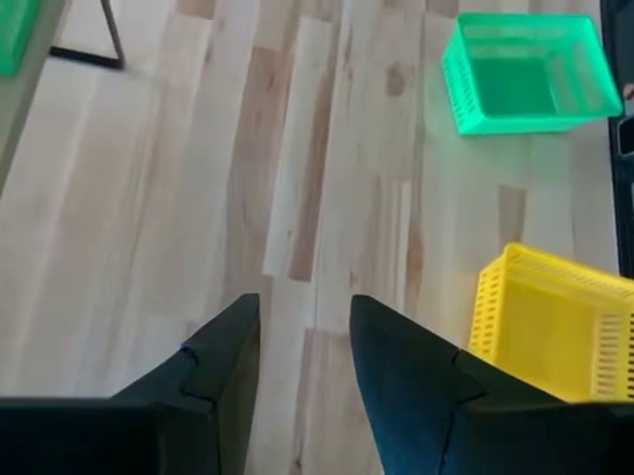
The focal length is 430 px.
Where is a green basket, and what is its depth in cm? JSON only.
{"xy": [527, 71], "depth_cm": 46.8}
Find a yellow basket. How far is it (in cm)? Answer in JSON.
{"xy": [568, 330], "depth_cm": 40.5}
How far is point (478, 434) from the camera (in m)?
0.053
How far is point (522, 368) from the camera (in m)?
0.389
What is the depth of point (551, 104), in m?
0.462
